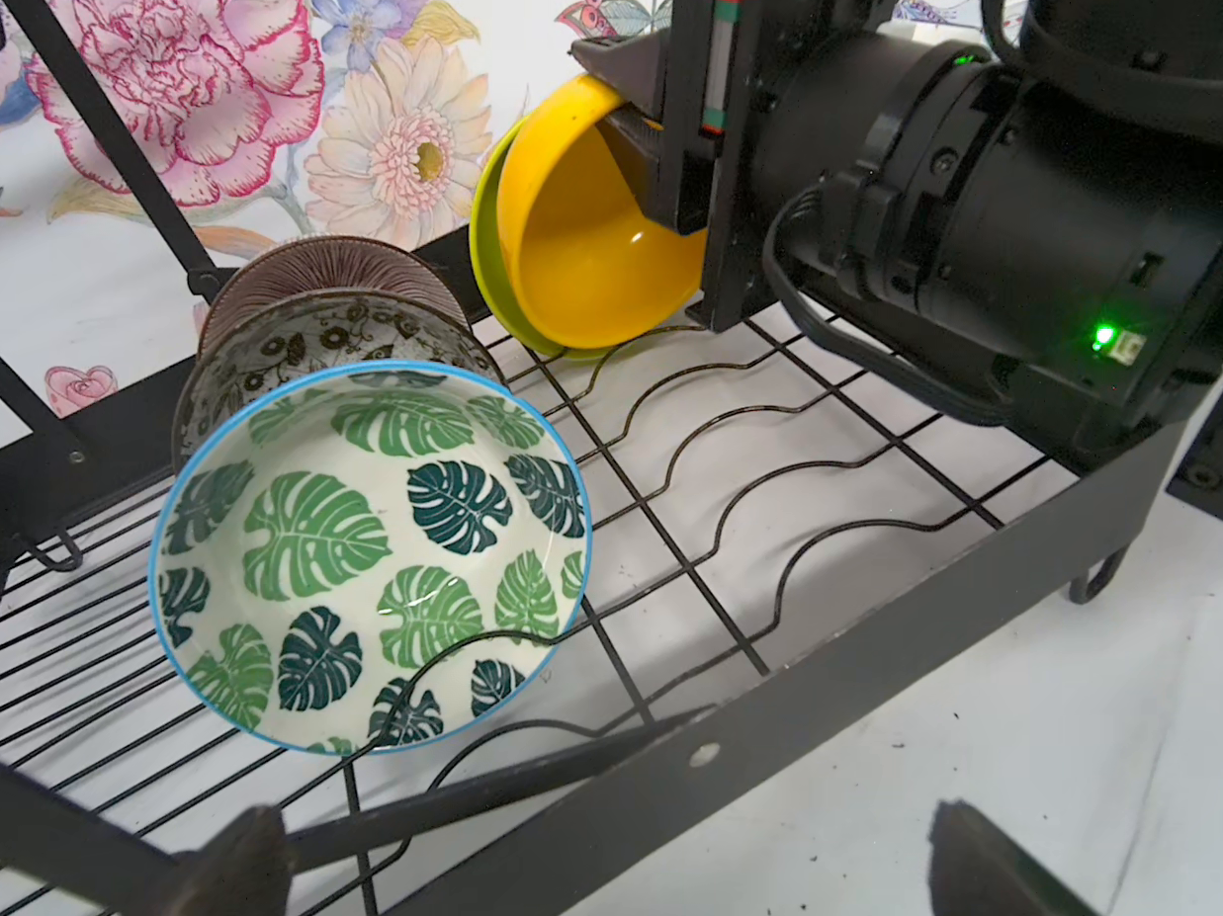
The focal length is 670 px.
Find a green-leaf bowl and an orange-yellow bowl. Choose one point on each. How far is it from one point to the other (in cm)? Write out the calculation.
Green-leaf bowl: pixel (368, 559), depth ≈ 23.9 cm
Orange-yellow bowl: pixel (595, 241), depth ≈ 29.9 cm
Offset in the image plane ≈ 14.9 cm
Depth offset = 29.9 - 23.9 = 6.0 cm
Distance = √(offset in the image plane² + depth offset²) = √(14.9² + 6.0²) = 16.1 cm
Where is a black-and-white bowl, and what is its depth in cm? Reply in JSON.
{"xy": [326, 332], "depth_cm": 23.3}
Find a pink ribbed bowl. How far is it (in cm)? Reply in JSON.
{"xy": [326, 256], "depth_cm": 25.8}
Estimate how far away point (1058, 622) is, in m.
0.213
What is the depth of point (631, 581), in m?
0.237
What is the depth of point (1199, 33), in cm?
9.7
